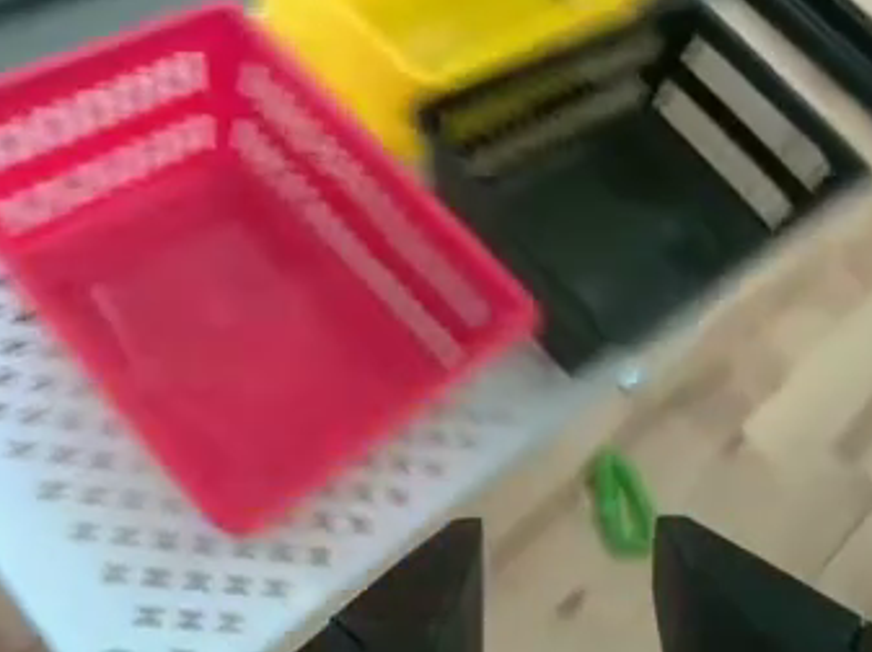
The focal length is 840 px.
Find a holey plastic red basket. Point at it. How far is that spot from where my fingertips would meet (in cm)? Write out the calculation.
Where the fingertips would meet: pixel (576, 548), depth ≈ 11.0 cm
Holey plastic red basket: pixel (221, 293), depth ≈ 29.0 cm
Ahead = object depth - fingertip depth = 29.0 - 11.0 = 18.0 cm
Right of the fingertips ≈ -10.6 cm
Down from the fingertips ≈ -5.7 cm
Distance = √(ahead² + right² + down²) = √(18.0² + (-10.6)² + (-5.7)²) = 21.7 cm
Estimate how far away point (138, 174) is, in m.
0.30
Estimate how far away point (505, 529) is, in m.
0.42
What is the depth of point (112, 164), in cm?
29.0
